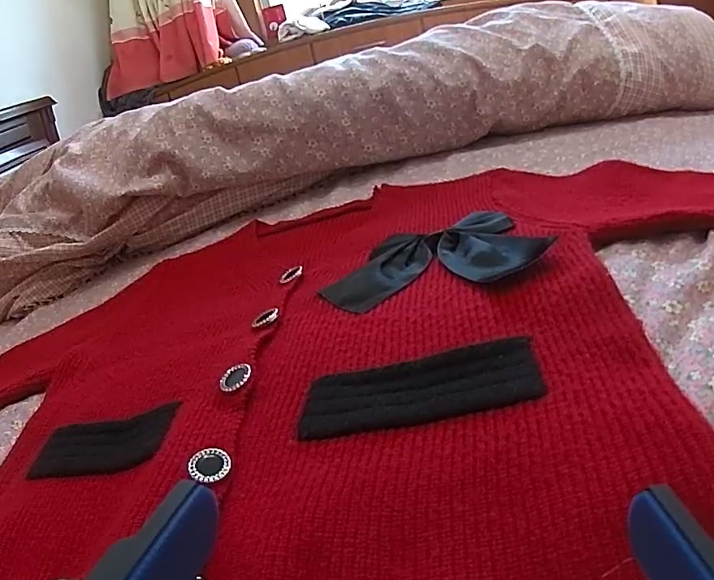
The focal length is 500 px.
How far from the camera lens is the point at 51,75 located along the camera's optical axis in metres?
1.930

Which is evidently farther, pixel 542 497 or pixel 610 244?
pixel 610 244

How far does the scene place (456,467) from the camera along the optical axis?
0.607ft

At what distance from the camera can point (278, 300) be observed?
37.1cm

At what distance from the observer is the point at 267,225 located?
55.8 cm

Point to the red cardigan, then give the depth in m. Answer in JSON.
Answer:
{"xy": [408, 376], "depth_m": 0.243}

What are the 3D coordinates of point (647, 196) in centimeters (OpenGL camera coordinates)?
(23.3, 8.3, -35.4)

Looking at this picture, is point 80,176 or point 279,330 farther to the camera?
point 80,176

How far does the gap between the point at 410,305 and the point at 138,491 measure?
190mm

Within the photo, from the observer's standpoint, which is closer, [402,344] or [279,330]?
[402,344]

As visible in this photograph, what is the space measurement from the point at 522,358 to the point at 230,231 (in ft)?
1.545

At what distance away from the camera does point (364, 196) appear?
581 millimetres

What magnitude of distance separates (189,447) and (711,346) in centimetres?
26.8

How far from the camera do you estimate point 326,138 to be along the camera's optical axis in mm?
612

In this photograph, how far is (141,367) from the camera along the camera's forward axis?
0.342 metres

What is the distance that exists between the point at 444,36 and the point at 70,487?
2.279 feet

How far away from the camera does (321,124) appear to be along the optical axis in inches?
23.82

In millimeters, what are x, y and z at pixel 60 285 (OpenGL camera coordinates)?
(-449, 19, -659)
